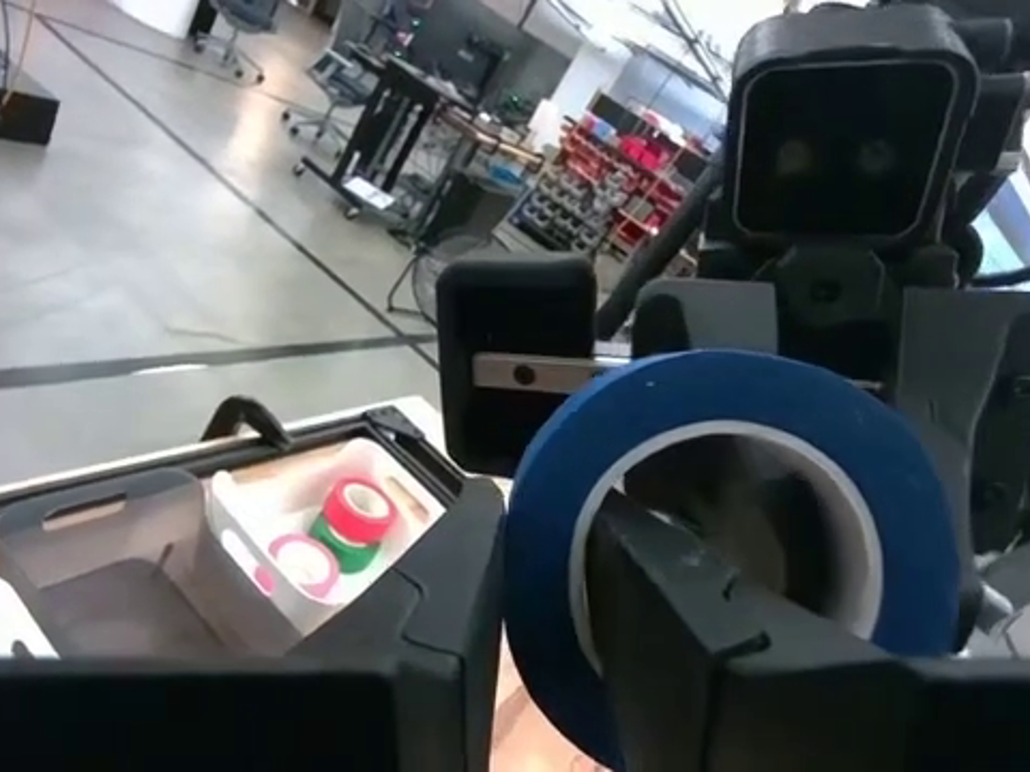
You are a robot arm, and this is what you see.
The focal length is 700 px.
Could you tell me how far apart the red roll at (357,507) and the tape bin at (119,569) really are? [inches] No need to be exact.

The estimated distance from the tape bin at (119,569) to the red roll at (357,507) is 8 inches.

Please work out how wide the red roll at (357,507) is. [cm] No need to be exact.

The physical width of the red roll at (357,507) comes out to 6 centimeters.

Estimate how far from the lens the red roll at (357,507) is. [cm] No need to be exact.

Relative to the camera, the red roll at (357,507) sits at a depth of 64 centimeters.

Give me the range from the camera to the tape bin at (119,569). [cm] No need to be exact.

The z-distance from the camera to the tape bin at (119,569) is 51 centimeters.

